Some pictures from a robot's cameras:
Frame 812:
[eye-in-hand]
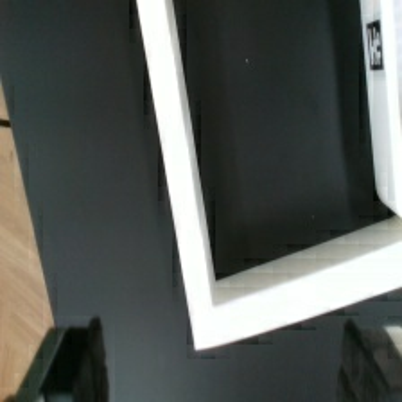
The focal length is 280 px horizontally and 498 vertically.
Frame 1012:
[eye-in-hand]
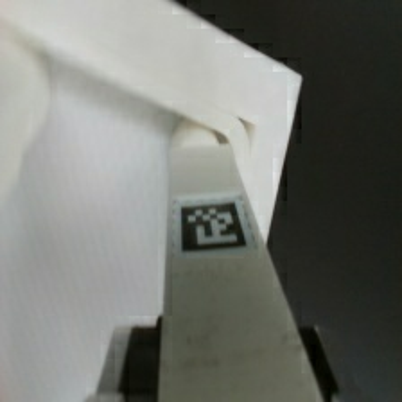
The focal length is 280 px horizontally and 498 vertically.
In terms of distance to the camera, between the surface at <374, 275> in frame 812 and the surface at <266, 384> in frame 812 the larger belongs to the surface at <266, 384> in frame 812.
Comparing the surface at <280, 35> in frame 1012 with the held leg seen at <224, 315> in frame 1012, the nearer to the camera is the held leg seen at <224, 315> in frame 1012.
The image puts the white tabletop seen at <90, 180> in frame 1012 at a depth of 17.6 cm.
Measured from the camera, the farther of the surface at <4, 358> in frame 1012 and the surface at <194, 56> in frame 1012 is the surface at <4, 358> in frame 1012.
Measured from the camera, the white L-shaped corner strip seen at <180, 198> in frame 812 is 22.2 cm away.
